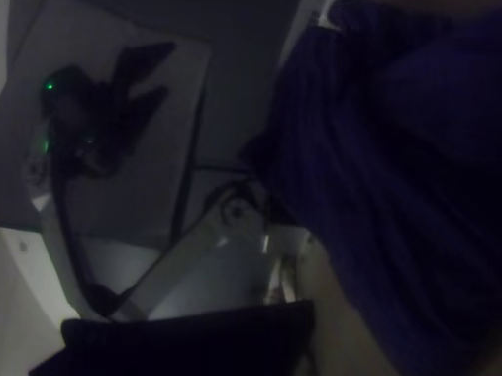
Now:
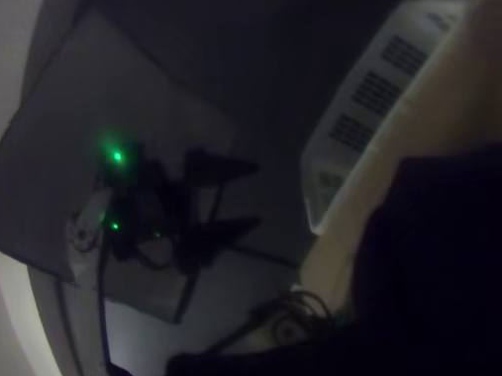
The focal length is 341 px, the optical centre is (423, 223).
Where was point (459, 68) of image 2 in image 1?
out of view
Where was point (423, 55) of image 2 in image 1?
out of view
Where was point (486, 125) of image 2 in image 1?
out of view
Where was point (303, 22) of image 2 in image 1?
out of view
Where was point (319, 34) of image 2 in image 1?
out of view
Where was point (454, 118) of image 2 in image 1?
out of view
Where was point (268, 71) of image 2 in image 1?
out of view
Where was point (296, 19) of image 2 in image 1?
out of view
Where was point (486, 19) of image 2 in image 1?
out of view
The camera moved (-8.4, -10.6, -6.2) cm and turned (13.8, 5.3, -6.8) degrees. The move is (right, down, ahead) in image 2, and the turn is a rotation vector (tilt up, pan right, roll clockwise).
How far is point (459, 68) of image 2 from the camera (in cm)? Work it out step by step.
In image 1: out of view, so can't triangulate
Depth ≈ 47.8 cm
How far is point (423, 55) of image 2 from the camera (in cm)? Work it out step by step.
In image 1: out of view, so can't triangulate
Depth ≈ 87.8 cm
